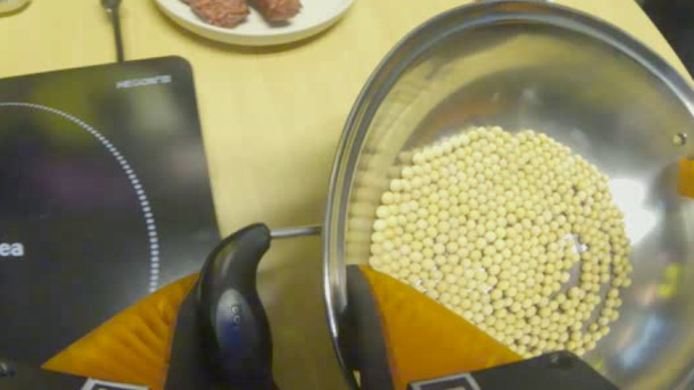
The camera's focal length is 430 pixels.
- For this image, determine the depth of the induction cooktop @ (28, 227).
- 19.3 cm.
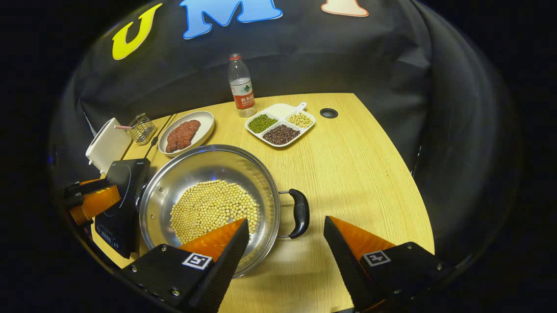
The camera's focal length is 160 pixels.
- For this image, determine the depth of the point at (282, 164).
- 33.5 cm.
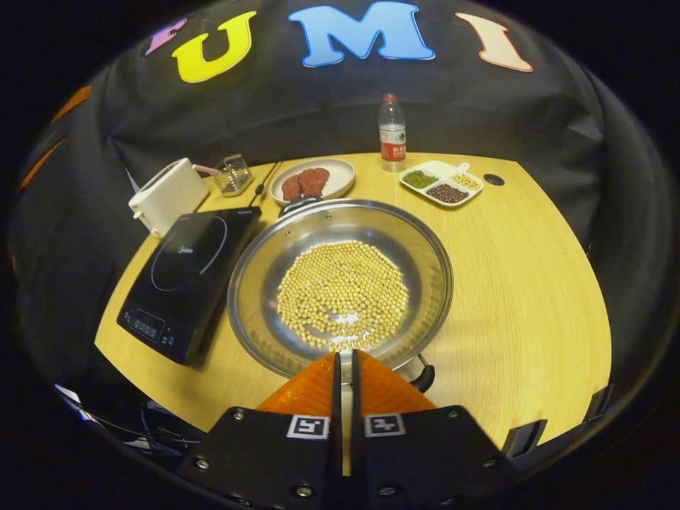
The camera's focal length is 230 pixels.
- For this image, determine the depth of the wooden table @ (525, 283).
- 26.4 cm.
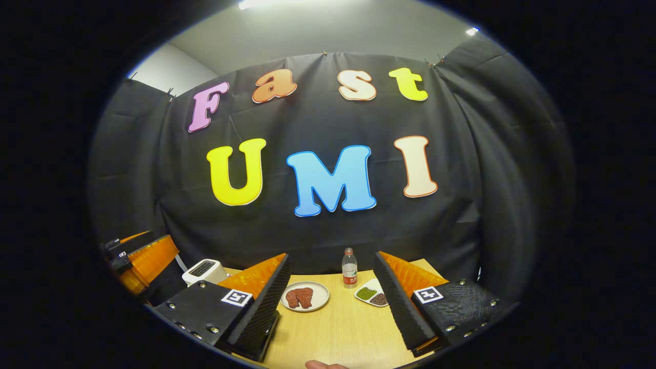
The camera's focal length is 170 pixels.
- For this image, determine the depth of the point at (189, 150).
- 63.5 cm.
